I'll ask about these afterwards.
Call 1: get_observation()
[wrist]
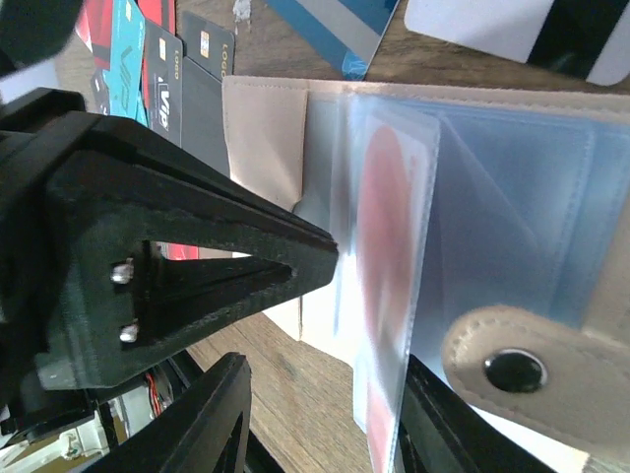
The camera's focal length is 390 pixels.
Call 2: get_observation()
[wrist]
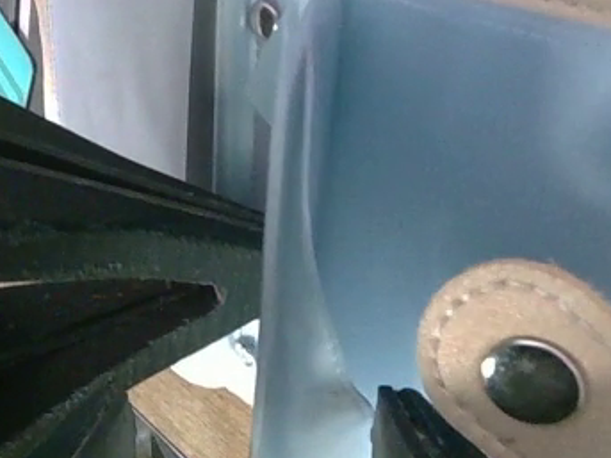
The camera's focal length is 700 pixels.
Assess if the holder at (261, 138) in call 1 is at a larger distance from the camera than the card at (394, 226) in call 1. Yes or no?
yes
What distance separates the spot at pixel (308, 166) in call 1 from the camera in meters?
roughly 0.137 meters
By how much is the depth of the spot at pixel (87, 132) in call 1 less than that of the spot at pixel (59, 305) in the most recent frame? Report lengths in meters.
0.032 meters
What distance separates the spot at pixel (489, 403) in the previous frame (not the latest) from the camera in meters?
roughly 0.070 meters
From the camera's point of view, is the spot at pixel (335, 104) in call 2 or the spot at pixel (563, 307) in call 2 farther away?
the spot at pixel (335, 104) in call 2
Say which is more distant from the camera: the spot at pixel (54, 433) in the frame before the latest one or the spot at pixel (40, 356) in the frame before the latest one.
the spot at pixel (54, 433) in the frame before the latest one
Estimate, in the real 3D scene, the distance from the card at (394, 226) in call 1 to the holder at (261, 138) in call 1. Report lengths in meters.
roughly 0.078 meters
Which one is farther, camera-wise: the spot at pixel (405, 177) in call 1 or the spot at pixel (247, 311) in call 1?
the spot at pixel (247, 311) in call 1
